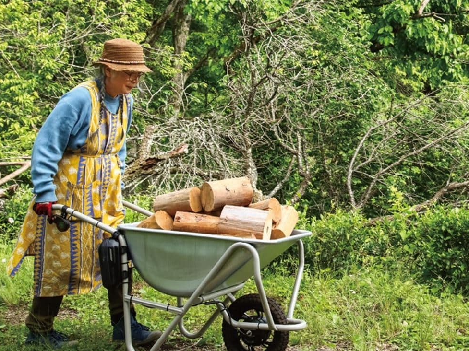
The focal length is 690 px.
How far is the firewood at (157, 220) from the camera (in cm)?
377.3
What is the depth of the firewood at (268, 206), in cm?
373.8
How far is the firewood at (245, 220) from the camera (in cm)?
355.1
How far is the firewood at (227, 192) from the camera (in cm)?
374.2
